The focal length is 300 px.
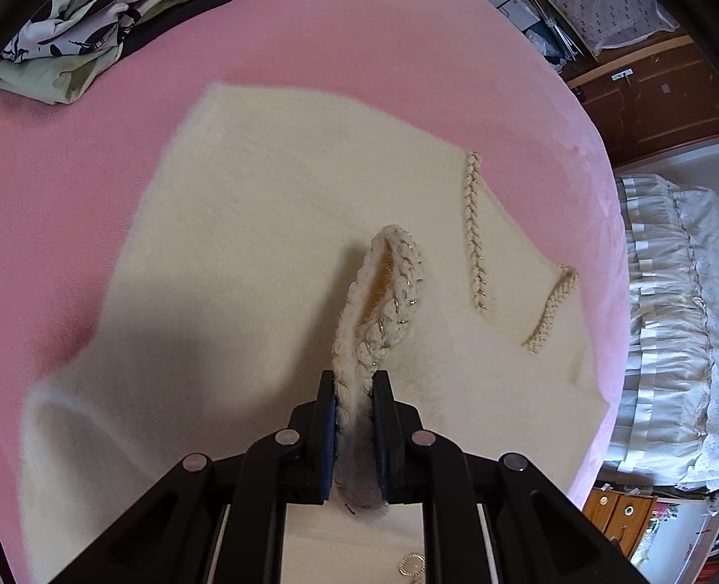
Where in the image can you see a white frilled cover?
(681, 315)

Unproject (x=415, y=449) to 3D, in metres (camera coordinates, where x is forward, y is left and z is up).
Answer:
(0.068, -0.015, -0.040)

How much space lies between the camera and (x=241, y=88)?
15.0 centimetres

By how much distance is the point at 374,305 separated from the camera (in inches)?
5.04

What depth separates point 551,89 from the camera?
57.1 cm

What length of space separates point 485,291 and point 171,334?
21.2cm

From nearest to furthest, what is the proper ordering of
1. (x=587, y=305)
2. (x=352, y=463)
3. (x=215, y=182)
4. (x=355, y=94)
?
(x=352, y=463) < (x=215, y=182) < (x=355, y=94) < (x=587, y=305)

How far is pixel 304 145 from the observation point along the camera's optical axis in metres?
0.160

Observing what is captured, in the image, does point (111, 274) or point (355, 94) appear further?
point (355, 94)

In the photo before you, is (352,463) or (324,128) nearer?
(352,463)

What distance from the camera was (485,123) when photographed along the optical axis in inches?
11.46

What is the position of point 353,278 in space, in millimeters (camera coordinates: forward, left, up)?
(159, 3, 7)

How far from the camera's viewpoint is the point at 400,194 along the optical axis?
19.0 centimetres

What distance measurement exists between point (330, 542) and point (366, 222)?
0.643ft

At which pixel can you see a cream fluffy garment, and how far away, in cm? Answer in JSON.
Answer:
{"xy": [252, 217], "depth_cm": 14.0}

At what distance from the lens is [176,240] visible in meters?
0.121

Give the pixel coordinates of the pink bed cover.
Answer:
[57,168]

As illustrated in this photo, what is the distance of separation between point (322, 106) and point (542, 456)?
1.215 feet

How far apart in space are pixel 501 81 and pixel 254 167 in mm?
461

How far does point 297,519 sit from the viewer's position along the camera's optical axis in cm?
12.4
